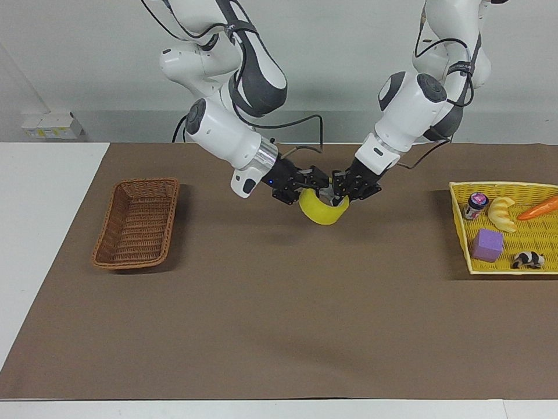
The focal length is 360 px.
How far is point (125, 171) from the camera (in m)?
1.163
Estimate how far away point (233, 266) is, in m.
0.966
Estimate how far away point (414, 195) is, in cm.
111.6
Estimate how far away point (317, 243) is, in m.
1.012
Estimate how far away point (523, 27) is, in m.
1.560
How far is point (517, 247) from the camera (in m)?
1.003
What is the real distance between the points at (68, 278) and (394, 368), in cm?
86.0
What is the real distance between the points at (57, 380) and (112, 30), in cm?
141.2
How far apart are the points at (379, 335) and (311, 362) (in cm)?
17.5
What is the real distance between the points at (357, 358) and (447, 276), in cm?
33.2
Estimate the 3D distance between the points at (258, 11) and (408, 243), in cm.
115.3
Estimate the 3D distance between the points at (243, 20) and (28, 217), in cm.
88.1
